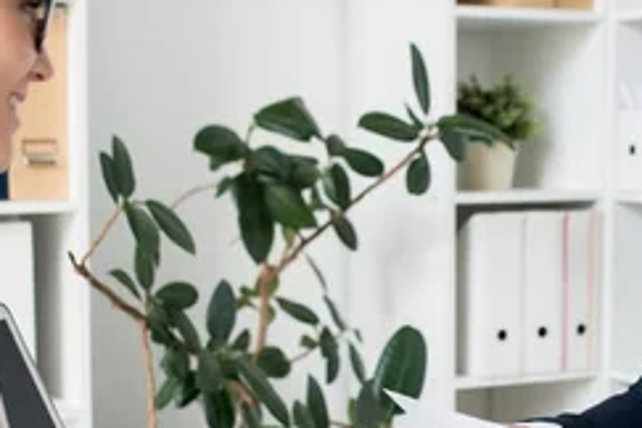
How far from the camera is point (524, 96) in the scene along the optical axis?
372cm

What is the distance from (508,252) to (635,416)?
1460 millimetres

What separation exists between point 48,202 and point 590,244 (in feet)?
4.30

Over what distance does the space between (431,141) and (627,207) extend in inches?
21.5

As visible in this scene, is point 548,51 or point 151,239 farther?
point 548,51

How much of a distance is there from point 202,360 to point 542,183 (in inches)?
44.5

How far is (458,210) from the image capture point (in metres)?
3.83

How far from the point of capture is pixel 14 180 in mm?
3156

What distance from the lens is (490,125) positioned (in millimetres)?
3456

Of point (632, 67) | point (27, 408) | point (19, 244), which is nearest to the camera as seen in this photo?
point (27, 408)

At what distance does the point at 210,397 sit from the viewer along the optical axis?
3.23 metres

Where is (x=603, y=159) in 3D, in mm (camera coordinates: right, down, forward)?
(668, -128, 3711)

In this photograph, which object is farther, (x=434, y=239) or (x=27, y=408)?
(x=434, y=239)

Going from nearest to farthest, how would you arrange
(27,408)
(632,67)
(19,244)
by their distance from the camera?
(27,408) < (19,244) < (632,67)

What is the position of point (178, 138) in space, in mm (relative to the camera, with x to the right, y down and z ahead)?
(-334, -176, 3735)

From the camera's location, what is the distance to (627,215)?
3.73 metres

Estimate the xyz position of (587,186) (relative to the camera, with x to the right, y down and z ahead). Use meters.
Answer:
(0.64, -0.07, 3.76)

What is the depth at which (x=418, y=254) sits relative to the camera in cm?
363

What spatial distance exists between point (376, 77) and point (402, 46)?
0.45ft

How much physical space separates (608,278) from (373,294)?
0.56m

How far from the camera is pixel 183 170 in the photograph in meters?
3.74

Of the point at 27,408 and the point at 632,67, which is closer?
the point at 27,408

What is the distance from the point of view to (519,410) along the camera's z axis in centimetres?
405
